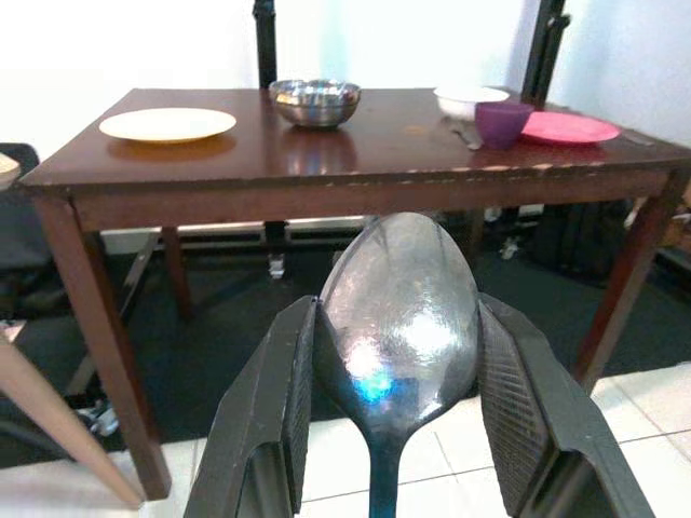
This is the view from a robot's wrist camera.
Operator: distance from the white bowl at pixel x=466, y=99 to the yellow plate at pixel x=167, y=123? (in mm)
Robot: roughly 562 millimeters
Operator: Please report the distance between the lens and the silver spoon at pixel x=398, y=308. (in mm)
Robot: roughly 96 millimeters
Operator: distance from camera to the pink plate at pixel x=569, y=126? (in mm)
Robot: roughly 827 millimeters
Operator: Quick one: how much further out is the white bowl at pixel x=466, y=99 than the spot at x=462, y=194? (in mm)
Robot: roughly 224 millimeters
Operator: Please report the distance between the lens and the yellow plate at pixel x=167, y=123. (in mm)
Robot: roughly 772 millimeters
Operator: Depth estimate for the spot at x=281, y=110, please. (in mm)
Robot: roughly 772 millimeters
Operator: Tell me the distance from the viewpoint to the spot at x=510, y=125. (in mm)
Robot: roughly 692 millimeters
